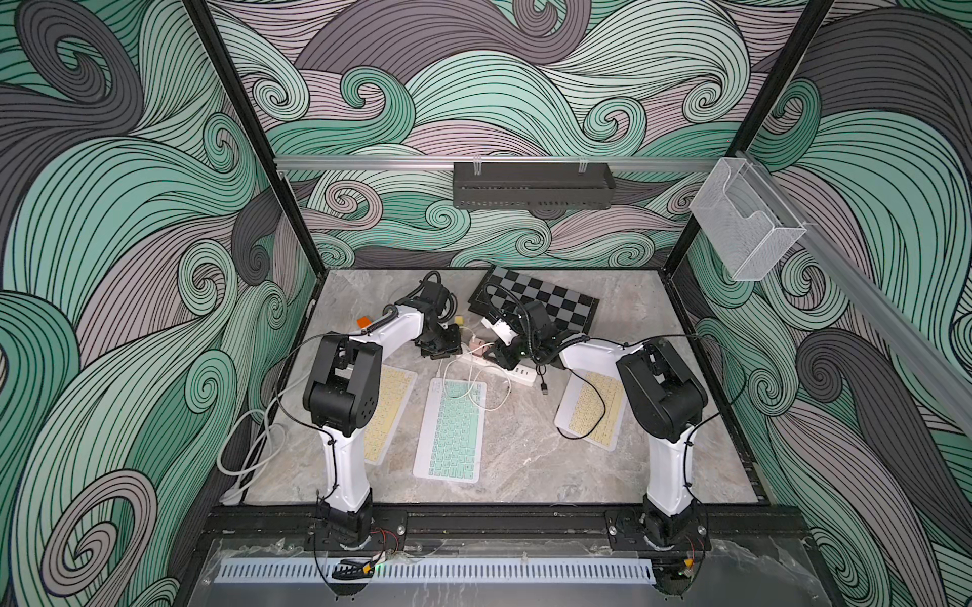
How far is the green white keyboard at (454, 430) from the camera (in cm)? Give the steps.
Edges: (423, 426), (486, 433)
Physical span ≈ 15.1 cm
Span in pixels = √((486 − 423)² + (433 − 426)²) = 63 px
Focal length ≈ 370 px
Distance from the camera = focal length × physical span ÷ span in pixels = 370 × 15.1 ÷ 63 = 88.7 cm
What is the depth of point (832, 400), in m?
0.713
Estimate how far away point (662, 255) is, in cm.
125.6
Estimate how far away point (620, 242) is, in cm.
121.2
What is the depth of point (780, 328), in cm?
83.3
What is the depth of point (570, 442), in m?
0.871
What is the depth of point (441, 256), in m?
1.239
